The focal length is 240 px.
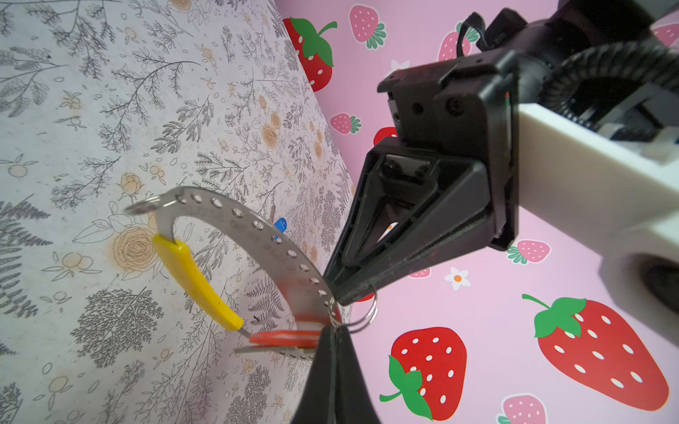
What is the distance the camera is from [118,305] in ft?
0.675

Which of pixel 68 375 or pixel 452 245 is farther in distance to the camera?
pixel 68 375

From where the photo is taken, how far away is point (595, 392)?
1.424 ft

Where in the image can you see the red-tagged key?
[282,338]

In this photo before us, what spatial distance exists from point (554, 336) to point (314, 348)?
25.46 inches

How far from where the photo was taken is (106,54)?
8.64 inches

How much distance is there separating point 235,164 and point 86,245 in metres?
0.184

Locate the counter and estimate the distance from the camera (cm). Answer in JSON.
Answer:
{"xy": [92, 110], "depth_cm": 20.5}

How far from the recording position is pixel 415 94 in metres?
0.110

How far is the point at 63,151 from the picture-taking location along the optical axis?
0.186 metres

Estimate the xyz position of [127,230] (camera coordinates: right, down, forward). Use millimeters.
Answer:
(-191, 20, 218)

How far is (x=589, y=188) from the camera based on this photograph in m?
0.087

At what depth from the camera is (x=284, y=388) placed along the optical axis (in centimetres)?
38.1

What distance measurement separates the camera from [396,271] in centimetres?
10.6

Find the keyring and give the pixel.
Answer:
(194, 271)

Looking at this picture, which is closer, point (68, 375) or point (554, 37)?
point (554, 37)

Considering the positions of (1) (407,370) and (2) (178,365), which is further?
(1) (407,370)

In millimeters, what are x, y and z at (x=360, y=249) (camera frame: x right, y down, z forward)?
(13, 21, 122)

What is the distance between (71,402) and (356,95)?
0.693m

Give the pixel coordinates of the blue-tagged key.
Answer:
(280, 224)

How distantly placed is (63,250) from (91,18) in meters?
0.193
